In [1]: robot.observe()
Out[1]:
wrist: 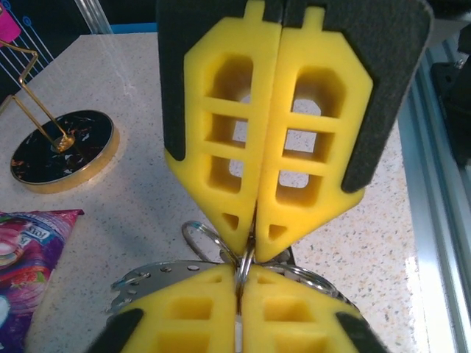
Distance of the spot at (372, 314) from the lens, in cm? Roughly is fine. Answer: 24
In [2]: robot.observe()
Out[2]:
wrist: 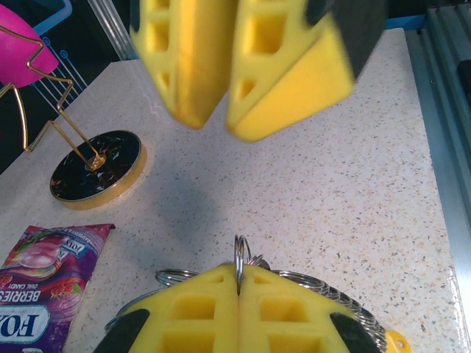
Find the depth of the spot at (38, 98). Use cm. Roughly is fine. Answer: 60
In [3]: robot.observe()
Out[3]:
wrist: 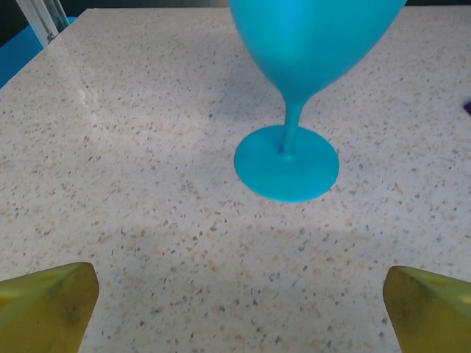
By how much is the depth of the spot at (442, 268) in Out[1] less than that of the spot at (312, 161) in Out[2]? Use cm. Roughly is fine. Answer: 11
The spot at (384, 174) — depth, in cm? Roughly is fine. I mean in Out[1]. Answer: 33
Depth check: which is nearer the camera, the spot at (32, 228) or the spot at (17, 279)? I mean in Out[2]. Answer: spot at (17, 279)
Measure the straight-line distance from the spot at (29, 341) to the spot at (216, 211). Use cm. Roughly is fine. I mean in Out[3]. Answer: 12
